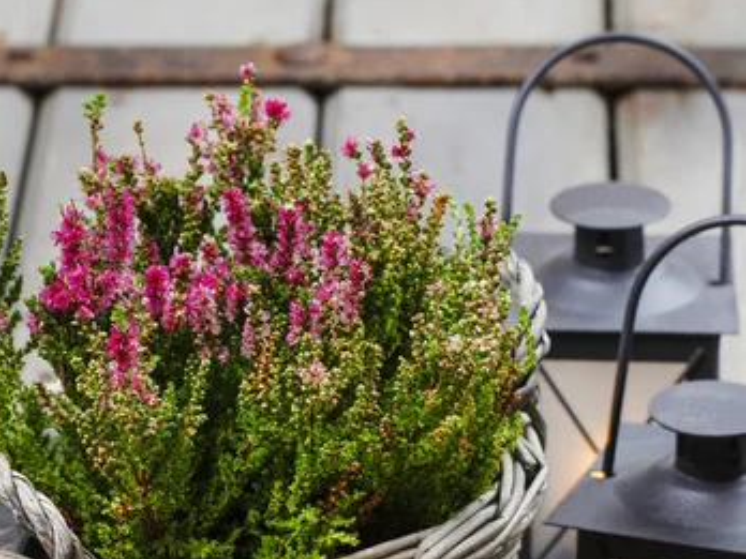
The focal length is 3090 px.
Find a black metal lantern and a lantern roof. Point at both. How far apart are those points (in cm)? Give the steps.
Black metal lantern: pixel (601, 303), depth ~ 121.8 cm
Lantern roof: pixel (616, 262), depth ~ 123.1 cm
Offset in the image plane ~ 1.9 cm
Depth offset = 123.1 - 121.8 = 1.3 cm
Distance = sqrt(offset in the image plane**2 + depth offset**2) = sqrt(1.9**2 + 1.3**2) = 2.3 cm
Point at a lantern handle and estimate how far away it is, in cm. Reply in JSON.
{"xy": [639, 43], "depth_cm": 133.3}
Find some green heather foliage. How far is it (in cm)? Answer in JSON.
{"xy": [234, 345], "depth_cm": 102.6}
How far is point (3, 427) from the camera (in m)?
1.022
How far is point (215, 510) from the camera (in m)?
1.001
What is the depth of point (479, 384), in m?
1.000
